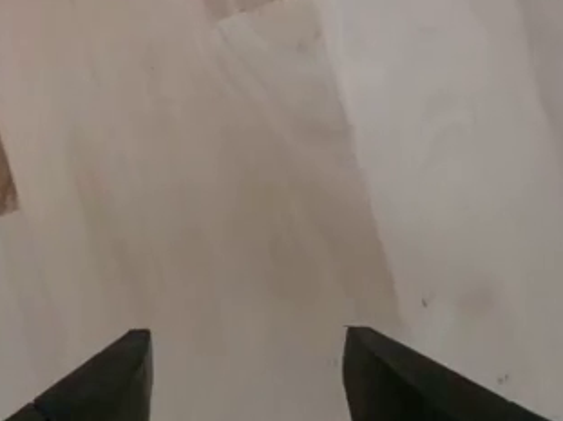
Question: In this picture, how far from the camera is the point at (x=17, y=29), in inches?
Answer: About 6.1 in.

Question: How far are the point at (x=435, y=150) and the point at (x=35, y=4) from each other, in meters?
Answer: About 0.113 m.

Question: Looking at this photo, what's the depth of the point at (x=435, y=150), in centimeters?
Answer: About 15.8 cm.

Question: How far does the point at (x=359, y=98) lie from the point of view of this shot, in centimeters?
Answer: About 15.7 cm.

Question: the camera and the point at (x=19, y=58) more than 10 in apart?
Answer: No.

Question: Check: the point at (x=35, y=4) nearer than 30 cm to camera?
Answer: Yes.

